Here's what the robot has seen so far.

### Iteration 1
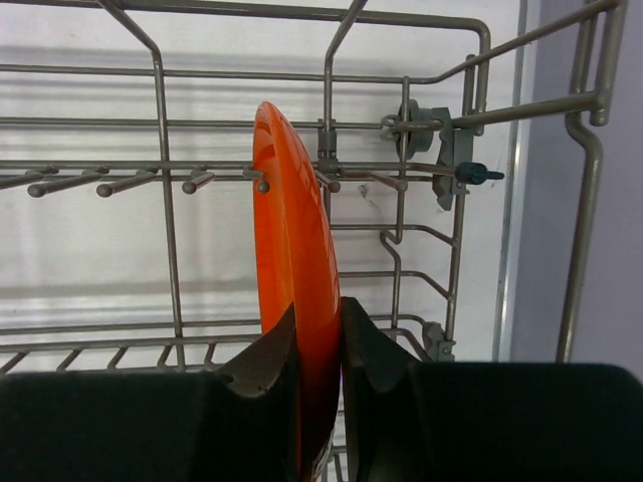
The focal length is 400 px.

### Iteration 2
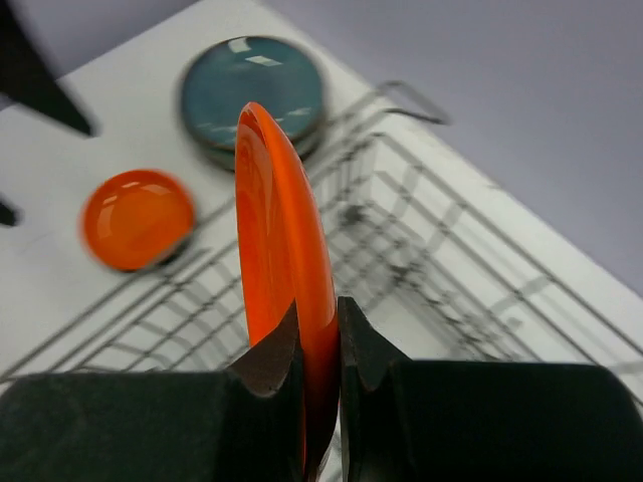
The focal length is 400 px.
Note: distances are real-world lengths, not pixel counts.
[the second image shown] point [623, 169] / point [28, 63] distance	544 mm
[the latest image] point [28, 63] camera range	257 mm
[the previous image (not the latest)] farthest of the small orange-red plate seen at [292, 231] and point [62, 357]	Point [62, 357]
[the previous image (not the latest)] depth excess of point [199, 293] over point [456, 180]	76 mm
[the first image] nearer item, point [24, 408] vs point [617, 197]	Point [24, 408]
